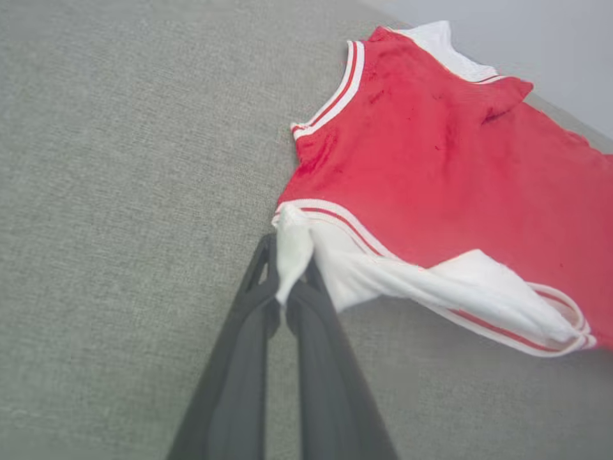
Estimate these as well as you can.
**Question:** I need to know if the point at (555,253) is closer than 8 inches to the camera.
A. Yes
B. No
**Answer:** B

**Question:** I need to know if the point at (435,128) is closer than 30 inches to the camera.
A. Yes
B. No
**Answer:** A

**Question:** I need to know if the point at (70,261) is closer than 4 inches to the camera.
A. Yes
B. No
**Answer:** B

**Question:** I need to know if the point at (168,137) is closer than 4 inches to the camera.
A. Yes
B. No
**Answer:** B

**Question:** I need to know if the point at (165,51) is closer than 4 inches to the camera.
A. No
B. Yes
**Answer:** A

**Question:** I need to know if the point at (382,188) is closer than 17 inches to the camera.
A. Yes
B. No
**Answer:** A

